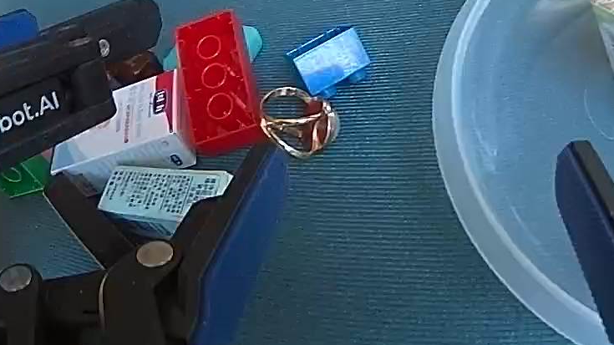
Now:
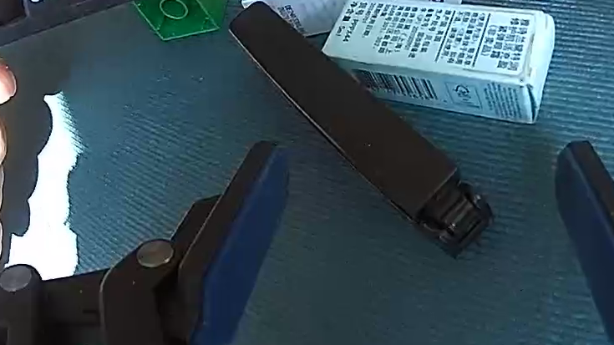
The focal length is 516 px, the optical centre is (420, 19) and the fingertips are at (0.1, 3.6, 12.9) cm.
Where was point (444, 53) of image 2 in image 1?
[165, 205]
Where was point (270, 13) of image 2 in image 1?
[67, 180]
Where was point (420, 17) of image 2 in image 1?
[152, 181]
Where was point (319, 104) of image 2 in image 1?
[94, 244]
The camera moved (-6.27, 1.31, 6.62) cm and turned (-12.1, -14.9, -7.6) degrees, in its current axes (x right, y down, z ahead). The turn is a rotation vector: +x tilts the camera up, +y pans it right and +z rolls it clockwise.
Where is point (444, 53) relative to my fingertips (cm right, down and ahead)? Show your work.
In image 1: (165, 205)
Lens distortion: too large to triangulate
Depth ~ 13.8 cm
Right of the camera = (x - centre x) * depth / focal length = (444 - 420) * 13.8 / 516 = 0.6 cm
Down from the camera = (y - centre y) * depth / focal length = (53 - 19) * 13.8 / 516 = 0.9 cm
From the fingertips = (right, down, depth) - fingertips = (0.6, 0.9, 13.8) - (0.1, 3.6, 12.9) = (0.5, -2.7, 0.9) cm
Would the fingertips close on that exact spot? no
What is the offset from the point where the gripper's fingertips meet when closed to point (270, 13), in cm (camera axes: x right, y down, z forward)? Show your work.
In image 1: (67, 180)
Lens distortion: too large to triangulate
Depth ~ 16.1 cm
Right of the camera = (x - centre x) * depth / focal length = (270 - 420) * 16.1 / 516 = -4.7 cm
Down from the camera = (y - centre y) * depth / focal length = (13 - 19) * 16.1 / 516 = -0.2 cm
From the fingertips = (right, down, depth) - fingertips = (-4.7, -0.2, 16.1) - (0.1, 3.6, 12.9) = (-4.8, -3.8, 3.2) cm
Would the fingertips close on that exact spot? no
